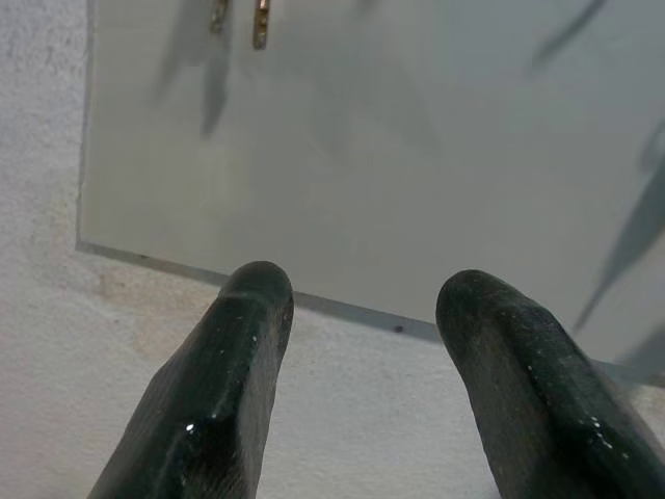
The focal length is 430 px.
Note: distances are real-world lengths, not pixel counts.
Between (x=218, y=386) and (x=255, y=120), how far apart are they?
12.4cm

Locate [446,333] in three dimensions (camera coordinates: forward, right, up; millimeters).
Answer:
(99, 25, -20)

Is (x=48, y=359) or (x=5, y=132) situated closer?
(x=5, y=132)

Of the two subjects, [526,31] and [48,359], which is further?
[48,359]

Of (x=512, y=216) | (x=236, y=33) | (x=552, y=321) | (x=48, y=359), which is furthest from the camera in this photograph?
(x=48, y=359)

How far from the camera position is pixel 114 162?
0.556 feet

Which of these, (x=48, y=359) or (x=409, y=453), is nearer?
(x=48, y=359)

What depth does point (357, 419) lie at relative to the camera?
0.753ft

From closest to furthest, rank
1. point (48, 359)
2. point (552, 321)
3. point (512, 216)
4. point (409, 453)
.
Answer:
point (552, 321)
point (512, 216)
point (48, 359)
point (409, 453)

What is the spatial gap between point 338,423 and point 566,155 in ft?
0.565

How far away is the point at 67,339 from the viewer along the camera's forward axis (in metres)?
0.207

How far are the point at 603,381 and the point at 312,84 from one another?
0.440ft

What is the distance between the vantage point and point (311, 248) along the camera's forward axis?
0.185 metres

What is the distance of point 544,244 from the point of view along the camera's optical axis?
184 mm

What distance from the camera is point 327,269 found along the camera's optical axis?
0.189 m

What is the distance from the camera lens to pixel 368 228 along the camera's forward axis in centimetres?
18.1

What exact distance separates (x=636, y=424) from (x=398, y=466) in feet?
0.706

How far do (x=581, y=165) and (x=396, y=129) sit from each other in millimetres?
77

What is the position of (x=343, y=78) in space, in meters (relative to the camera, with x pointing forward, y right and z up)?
(0.157, 0.002, 0.063)

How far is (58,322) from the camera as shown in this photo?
0.666 feet

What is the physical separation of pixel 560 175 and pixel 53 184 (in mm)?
208

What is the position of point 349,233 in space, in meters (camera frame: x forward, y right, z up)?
(0.182, 0.005, 0.007)

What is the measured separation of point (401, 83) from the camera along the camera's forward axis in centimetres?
15.7
